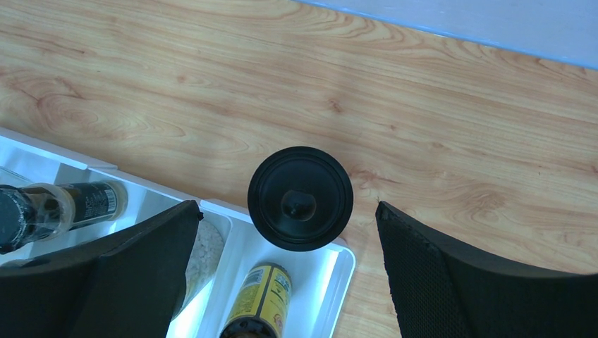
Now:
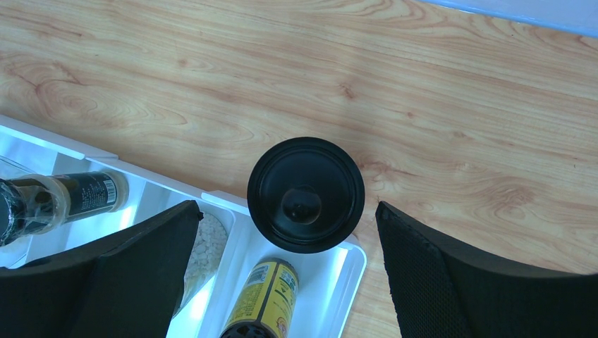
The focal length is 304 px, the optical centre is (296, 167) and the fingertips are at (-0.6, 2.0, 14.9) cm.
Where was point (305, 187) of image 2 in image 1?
[301, 191]
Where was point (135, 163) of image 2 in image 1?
[134, 173]
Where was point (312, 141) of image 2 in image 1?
[306, 150]
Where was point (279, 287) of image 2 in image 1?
[275, 288]
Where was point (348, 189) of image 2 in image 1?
[339, 194]
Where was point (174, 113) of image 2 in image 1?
[173, 125]
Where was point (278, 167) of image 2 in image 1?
[275, 173]
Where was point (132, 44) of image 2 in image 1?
[133, 61]
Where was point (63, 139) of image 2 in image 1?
[63, 150]
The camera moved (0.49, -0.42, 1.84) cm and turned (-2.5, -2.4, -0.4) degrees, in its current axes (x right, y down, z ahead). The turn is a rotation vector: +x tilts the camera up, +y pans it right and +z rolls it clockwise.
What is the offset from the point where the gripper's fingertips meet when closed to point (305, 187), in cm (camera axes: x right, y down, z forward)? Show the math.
In image 1: (301, 191)
Lens distortion: small
Corrected for the turn = (301, 191) rotated by (2.5, 2.4, 0.4) degrees = (314, 178)
Shift in x = 314 - 305 = 9 px, too small to triangulate
Depth ~ 15.2 cm
Right of the camera = (x - centre x) * depth / focal length = (305 - 296) * 15.2 / 304 = 0.4 cm
Down from the camera = (y - centre y) * depth / focal length = (187 - 167) * 15.2 / 304 = 1.0 cm
Offset = (right, down, depth) - fingertips = (0.4, 1.0, 15.2) - (-0.6, 2.0, 14.9) = (1.0, -1.0, 0.3) cm
Is that point where the fingertips would close? maybe
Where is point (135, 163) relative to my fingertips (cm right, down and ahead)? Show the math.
In image 1: (134, 173)
Lens distortion: small
Corrected for the turn = (134, 173) rotated by (2.5, 2.4, 0.4) degrees = (150, 159)
Shift in x = 150 - 135 = 15 px
Pixels from centre = 150 - 296 = -146 px
Depth = (focal length * move right - pixels from centre * move ahead) / shift = (304 * 0.49 - (-146) * 1.84) / 15 = (148.96 - (-268.64)) / 15 = 417.6 / 15 = 27.8 cm
Right of the camera = (x - centre x) * depth / focal length = (135 - 296) * 27.8 / 304 = -14.7 cm
Down from the camera = (y - centre y) * depth / focal length = (163 - 167) * 27.8 / 304 = -0.4 cm
Offset = (right, down, depth) - fingertips = (-14.7, -0.4, 27.8) - (-0.6, 2.0, 14.9) = (-14.1, -2.4, 12.9) cm
Is that point where the fingertips would close? no
